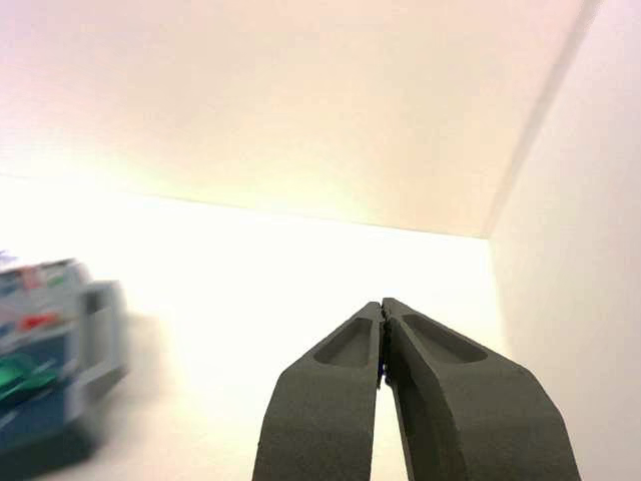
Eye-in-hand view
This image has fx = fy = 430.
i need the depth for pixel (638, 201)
Approximately 36.9 cm

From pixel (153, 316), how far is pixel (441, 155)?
Approximately 47.2 cm

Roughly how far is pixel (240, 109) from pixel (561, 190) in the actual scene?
Approximately 44.0 cm

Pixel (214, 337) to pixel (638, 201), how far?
Approximately 50.7 cm

